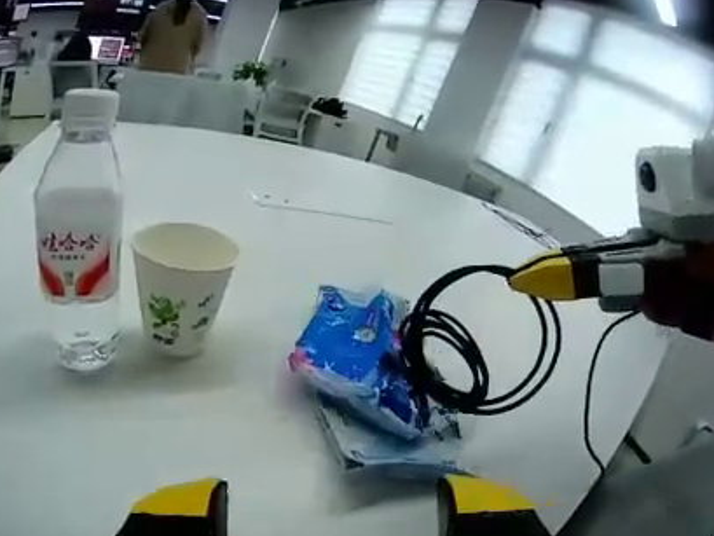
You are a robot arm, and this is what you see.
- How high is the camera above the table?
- ~195mm
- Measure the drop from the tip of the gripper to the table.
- ~88mm
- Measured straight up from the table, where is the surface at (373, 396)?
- ~35mm
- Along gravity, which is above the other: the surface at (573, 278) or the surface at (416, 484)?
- the surface at (573, 278)
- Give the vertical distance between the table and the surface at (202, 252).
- ~64mm
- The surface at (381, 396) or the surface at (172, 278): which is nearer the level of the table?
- the surface at (381, 396)
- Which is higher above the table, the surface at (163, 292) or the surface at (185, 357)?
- the surface at (163, 292)
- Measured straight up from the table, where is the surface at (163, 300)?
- ~52mm
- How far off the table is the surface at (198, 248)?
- ~66mm
